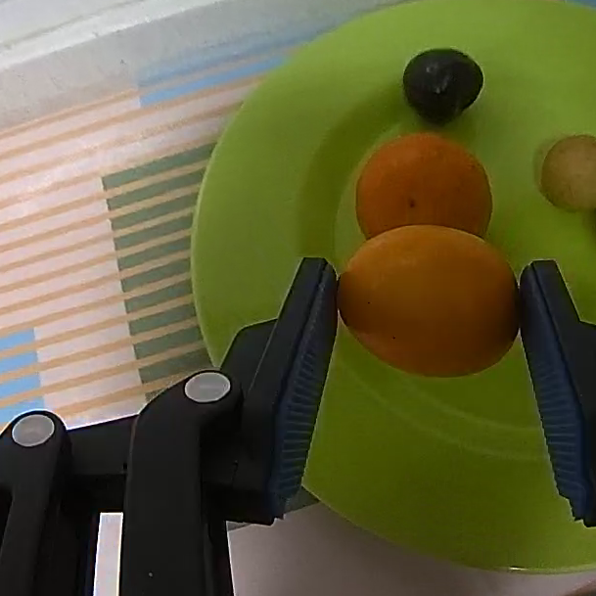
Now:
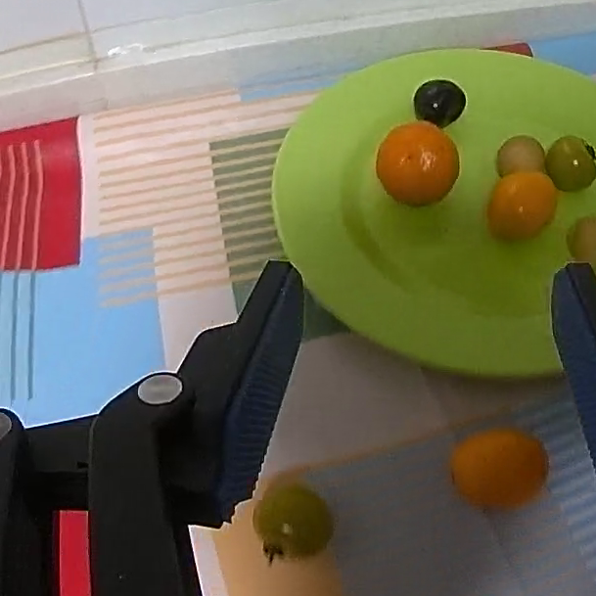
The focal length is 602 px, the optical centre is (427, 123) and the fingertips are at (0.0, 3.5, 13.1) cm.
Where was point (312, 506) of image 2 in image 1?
out of view
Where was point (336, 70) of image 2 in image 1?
[279, 43]
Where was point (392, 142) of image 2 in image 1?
[380, 159]
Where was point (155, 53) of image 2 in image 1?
[13, 50]
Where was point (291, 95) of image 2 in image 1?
[215, 89]
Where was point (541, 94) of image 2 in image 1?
[585, 58]
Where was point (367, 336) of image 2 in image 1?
[342, 514]
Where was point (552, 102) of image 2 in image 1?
out of view
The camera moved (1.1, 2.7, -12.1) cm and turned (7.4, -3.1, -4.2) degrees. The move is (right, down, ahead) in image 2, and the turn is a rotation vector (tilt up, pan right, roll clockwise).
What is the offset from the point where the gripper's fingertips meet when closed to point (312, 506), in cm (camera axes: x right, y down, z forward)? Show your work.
Same point in image 1: out of view, so can't triangulate
Estimated depth ≈ 17.4 cm
Right of the camera ≈ -4.0 cm
Down from the camera ≈ 13.2 cm
Offset = (right, down, depth) − fingertips = (-4.0, 13.2, 17.4) − (0.0, 3.5, 13.1) = (-4.0, 9.7, 4.3) cm
Between the fingers? no
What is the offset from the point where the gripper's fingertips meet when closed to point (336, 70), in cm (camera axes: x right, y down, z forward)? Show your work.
Same point in image 1: (279, 43)
Lens distortion: small
Without the rotation = (279, 43) rotated by (-7.4, 3.1, 4.2) degrees = (318, 112)
Parallax in y = 112 − 70 = 42 px
Pixels from centre = 112 − 123 = -11 px
Depth = (focal length × move down − pixels from centre × move ahead) / parallax = (602 × 2.7 − (-11) × (-12.1)) / 42 = (1625.4 − 133.1) / 42 = 1492.3 / 42 = 35.5 cm
Right of the camera = (x − centre x) × depth / focal length = (336 − 427) × 35.5 / 602 = -5.4 cm
Down from the camera = (y − centre y) × depth / focal length = (70 − 123) × 35.5 / 602 = -3.1 cm
Offset = (right, down, depth) − fingertips = (-5.4, -3.1, 35.5) − (0.0, 3.5, 13.1) = (-5.4, -6.6, 22.4) cm
Between the fingers? no
